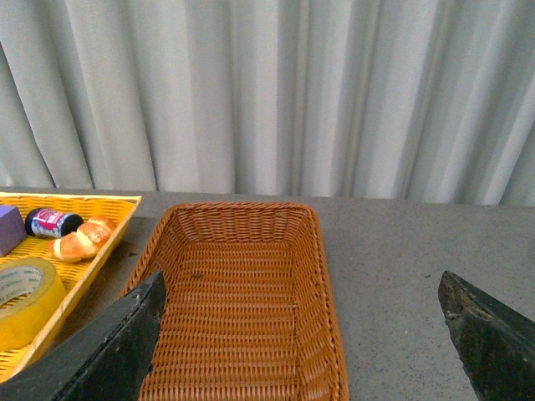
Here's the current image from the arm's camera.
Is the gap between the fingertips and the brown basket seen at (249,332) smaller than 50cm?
yes
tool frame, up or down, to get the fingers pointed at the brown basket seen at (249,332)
down
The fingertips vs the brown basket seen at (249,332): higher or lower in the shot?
higher
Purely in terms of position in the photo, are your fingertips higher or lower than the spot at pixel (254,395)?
higher
